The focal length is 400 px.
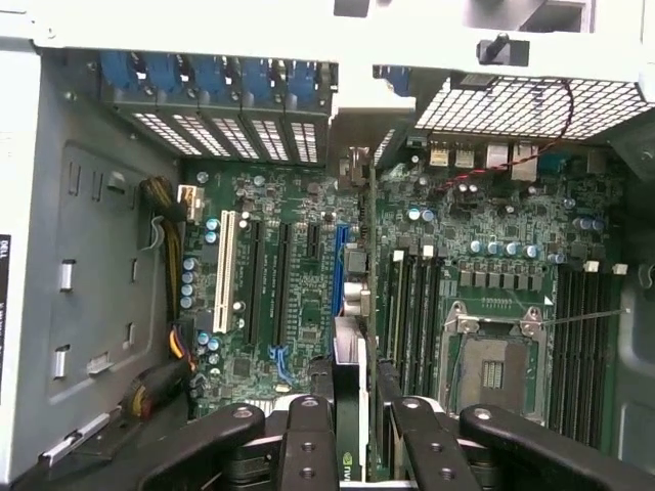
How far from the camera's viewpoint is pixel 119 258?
0.727 feet

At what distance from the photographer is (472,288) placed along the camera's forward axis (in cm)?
29.4

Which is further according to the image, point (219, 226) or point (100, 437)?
point (219, 226)

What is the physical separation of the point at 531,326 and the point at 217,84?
259mm

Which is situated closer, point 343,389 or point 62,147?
point 343,389

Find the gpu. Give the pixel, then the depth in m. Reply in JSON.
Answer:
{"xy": [349, 373], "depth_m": 0.135}

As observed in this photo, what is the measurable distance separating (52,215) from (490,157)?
0.823 feet

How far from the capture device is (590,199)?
11.66 inches

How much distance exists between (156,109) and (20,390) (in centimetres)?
13.4

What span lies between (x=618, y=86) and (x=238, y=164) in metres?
0.228

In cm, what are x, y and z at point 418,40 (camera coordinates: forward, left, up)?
(14.7, -3.4, 7.7)

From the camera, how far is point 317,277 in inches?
11.56

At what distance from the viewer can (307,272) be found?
294 mm

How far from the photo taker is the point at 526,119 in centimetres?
22.9

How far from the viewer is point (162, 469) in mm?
78

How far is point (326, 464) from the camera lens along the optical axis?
0.076m

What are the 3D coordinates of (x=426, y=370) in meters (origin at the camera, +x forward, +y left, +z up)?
(0.288, -0.071, -0.086)

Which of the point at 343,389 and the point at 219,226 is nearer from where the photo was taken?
the point at 343,389
